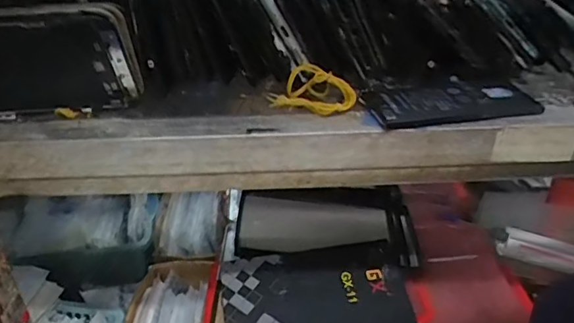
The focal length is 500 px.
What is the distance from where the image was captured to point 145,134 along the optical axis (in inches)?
11.30

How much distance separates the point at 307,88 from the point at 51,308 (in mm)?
457

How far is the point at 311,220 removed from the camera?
552 mm

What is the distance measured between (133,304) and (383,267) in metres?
0.296

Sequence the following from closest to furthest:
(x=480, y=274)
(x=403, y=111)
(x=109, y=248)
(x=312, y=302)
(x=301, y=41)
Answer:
(x=403, y=111) → (x=301, y=41) → (x=312, y=302) → (x=480, y=274) → (x=109, y=248)

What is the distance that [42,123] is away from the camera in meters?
0.302

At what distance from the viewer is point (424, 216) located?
0.587m

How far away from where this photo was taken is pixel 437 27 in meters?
0.307

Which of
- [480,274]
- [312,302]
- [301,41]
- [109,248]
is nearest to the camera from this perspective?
[301,41]

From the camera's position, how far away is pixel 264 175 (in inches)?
11.86

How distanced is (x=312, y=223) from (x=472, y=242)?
0.190 metres

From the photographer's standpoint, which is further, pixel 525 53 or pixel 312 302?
pixel 312 302

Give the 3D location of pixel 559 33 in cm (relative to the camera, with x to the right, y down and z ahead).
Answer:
(15.9, -7.5, 29.1)

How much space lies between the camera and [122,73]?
0.949ft

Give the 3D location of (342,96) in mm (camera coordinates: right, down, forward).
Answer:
(36, -42, 320)

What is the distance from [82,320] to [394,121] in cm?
49.2

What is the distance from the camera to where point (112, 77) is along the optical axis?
29.1cm

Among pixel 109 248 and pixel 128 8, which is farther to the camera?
pixel 109 248

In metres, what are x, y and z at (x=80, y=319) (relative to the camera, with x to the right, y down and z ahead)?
(-0.249, 0.190, 0.600)

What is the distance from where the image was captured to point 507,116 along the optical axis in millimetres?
285

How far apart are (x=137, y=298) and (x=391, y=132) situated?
16.76 inches

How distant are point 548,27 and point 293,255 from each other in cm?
29.9

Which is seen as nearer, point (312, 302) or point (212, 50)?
point (212, 50)
